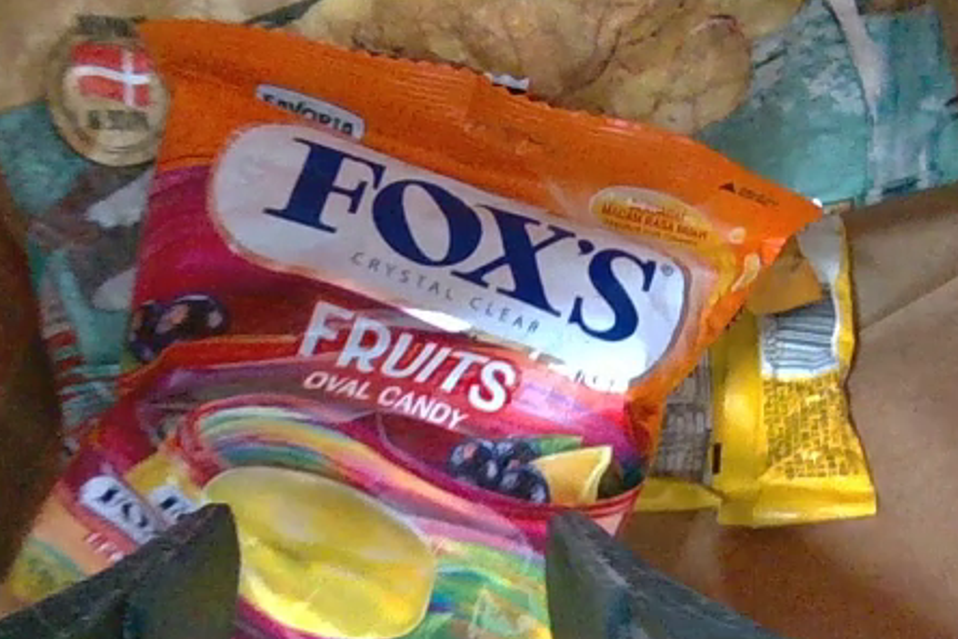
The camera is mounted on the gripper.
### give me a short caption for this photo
a colorful bag of fox's fruits oval candy sits between two dark gripper fingers, with other packaging around it.

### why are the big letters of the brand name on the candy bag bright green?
they're actually dark blue

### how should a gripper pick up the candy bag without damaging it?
pinch it gently but firmly and lift slowly, since the soft wrapper can shift or tear.

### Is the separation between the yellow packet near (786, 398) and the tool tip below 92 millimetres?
no

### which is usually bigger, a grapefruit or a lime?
a grapefruit

